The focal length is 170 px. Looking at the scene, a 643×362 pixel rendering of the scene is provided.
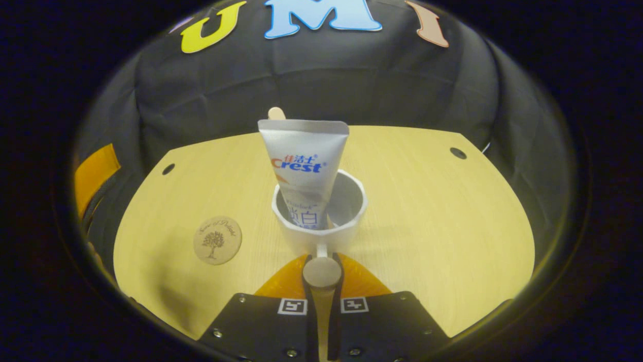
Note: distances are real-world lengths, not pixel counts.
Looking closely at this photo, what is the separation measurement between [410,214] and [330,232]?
0.560ft

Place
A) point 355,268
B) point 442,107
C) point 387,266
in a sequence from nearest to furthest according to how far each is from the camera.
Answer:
point 355,268 < point 387,266 < point 442,107

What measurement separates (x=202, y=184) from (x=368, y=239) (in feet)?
1.108

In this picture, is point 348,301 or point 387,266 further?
point 387,266

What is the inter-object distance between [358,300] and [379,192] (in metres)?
0.215

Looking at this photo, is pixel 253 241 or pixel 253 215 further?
pixel 253 215

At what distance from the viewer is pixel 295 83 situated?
439 mm

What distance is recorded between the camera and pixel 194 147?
1.399 ft

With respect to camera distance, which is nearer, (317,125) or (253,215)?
(317,125)

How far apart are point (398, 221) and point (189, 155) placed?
22.40 inches

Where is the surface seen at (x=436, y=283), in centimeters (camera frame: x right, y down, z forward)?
(15.0, 14.9, 13.2)

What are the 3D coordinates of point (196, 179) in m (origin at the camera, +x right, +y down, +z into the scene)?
(-0.287, -0.006, 0.300)

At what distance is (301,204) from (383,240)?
14.9 cm

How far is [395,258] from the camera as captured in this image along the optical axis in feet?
0.566

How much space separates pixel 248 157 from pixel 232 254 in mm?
248

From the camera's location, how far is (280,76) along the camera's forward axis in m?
0.418

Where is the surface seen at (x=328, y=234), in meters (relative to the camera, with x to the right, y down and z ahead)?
(0.005, 0.042, 0.110)

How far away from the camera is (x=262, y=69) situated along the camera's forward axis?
1.302ft

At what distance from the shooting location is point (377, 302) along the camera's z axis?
60 mm

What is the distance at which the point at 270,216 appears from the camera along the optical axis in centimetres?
23.1

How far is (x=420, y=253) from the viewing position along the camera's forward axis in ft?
0.564

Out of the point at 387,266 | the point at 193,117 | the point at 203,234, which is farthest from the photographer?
the point at 193,117

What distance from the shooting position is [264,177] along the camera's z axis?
0.975ft
